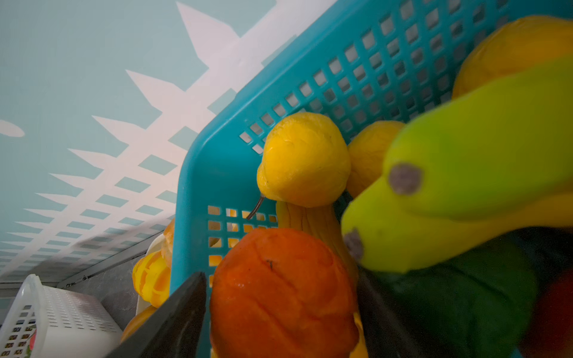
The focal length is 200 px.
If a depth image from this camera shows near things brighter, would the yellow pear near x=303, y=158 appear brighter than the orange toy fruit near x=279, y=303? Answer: No.
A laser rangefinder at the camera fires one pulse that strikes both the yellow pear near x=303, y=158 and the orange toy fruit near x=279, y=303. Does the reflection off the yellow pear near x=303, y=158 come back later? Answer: Yes.
